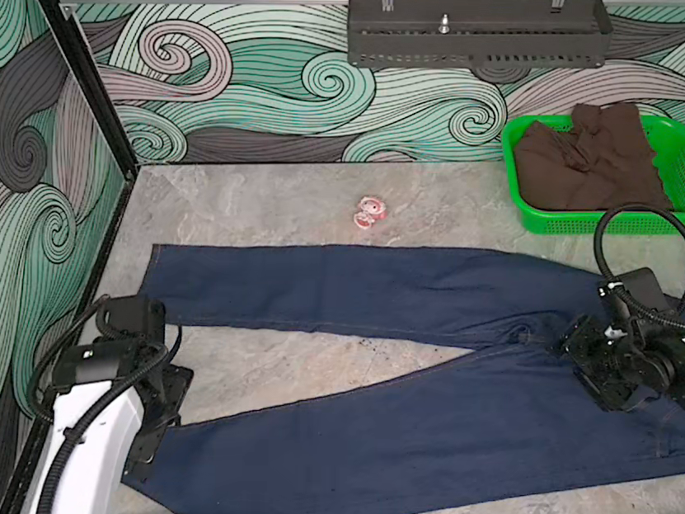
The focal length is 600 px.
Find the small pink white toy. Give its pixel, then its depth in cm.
(371, 209), 113.1 cm
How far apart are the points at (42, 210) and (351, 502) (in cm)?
67.4
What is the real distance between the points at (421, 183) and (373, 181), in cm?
9.8
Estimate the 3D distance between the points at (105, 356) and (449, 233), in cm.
70.3
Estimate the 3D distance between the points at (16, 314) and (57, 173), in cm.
25.2
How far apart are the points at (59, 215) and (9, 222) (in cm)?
13.8
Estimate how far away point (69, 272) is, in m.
1.06
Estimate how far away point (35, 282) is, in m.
0.96
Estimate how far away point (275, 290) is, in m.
1.04
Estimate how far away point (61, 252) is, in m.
1.04
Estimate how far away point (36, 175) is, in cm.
96.8
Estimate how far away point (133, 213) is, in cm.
116.6
